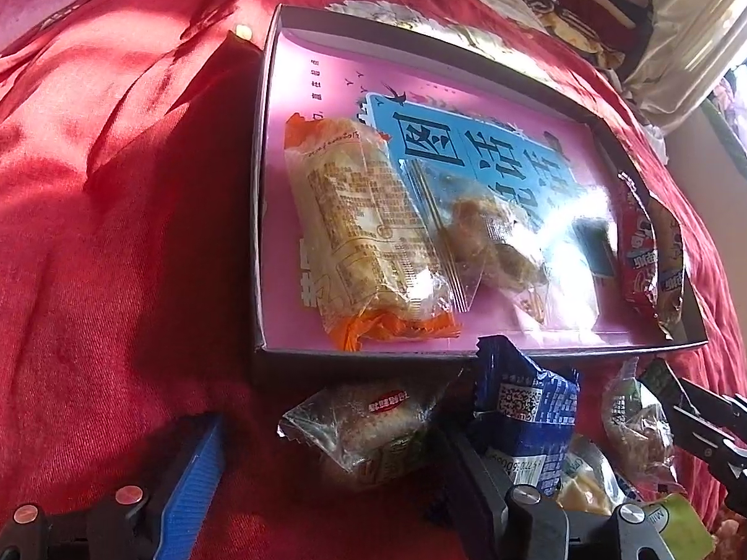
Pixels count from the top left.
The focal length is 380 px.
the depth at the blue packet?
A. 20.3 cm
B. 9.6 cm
B
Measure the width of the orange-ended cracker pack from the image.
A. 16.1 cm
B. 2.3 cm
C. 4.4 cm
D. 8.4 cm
C
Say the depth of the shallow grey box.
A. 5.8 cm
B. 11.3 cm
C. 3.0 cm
B
